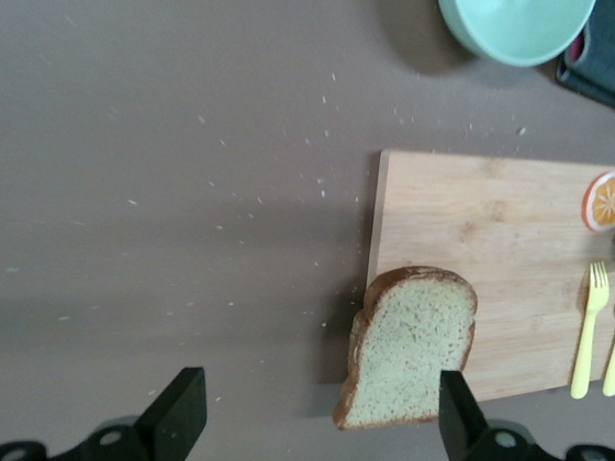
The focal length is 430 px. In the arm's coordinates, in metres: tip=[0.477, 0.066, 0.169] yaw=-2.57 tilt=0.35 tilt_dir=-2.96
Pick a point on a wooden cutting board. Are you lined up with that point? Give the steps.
Wooden cutting board: at (515, 238)
Where the gripper would land: (265, 255)
Gap right in the picture ~ 0.219 m
Gap up in the picture ~ -0.007 m (as if seen from straight overhead; perspective puts the point's pixel above the landing spot)
Picture right, in the arm's axes = (cos(yaw), sin(yaw)) = (cos(-2.57), sin(-2.57)) = (-0.841, -0.541)
Picture up, in the arm's axes = (-sin(yaw), cos(yaw)) = (0.541, -0.841)
Move = gap right * picture right + gap up * picture up = 0.219 * (-0.841, -0.541) + (-0.007) * (0.541, -0.841) = (-0.188, -0.113) m
New position = tip + move = (0.477, 0.066) + (-0.188, -0.113) = (0.289, -0.047) m
Distance to move = sqrt((-0.188)**2 + (-0.113)**2) = 0.219 m
Lined up (within 0.02 m)? 0.219 >= 0.02, so no
